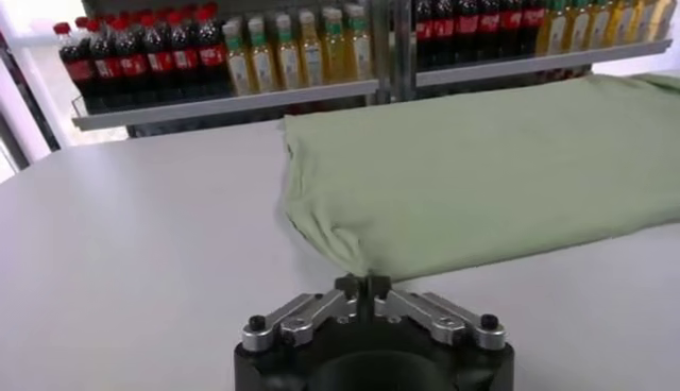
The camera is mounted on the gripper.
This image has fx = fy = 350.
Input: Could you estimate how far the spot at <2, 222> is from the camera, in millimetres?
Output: 303mm.
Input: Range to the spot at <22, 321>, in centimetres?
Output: 21.0cm.
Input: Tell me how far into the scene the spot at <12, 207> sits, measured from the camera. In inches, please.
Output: 12.7in.
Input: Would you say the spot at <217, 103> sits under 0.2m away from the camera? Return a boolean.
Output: False
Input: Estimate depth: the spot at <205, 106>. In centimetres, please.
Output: 53.4cm.
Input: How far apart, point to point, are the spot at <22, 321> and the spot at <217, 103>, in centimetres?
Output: 39.1cm.
